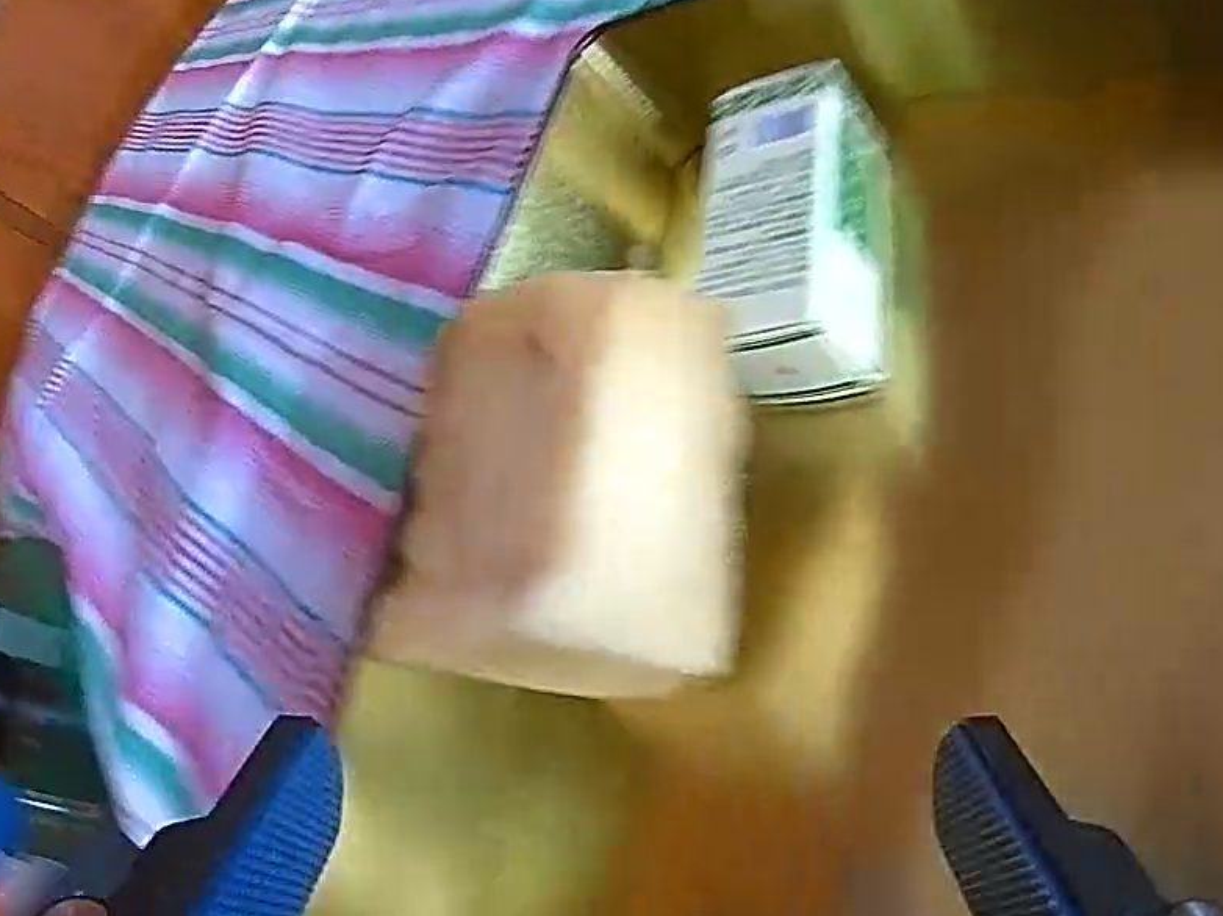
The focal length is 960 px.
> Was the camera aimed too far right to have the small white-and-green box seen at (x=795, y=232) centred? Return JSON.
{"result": "no"}
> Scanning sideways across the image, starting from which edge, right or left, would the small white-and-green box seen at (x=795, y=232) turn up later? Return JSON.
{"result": "left"}
